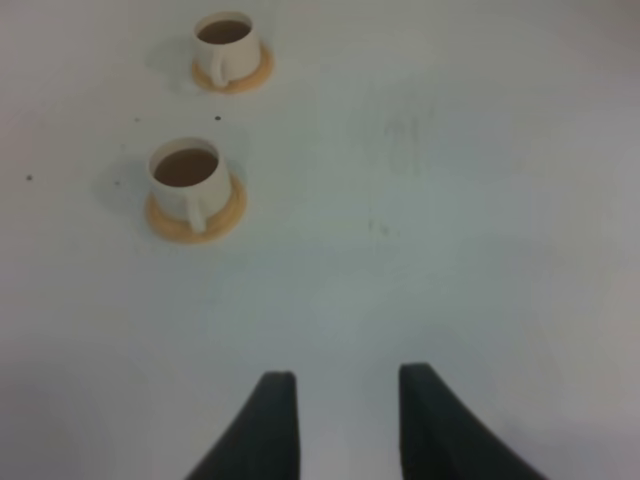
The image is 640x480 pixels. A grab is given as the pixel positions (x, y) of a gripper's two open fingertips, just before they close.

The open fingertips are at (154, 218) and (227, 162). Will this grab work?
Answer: Yes

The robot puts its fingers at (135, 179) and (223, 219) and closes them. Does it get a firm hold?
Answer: Yes

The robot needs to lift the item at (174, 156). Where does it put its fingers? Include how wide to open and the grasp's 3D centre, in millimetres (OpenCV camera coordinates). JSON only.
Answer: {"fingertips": [[141, 201], [242, 175]], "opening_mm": 82, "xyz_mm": [-99, -44, 478]}

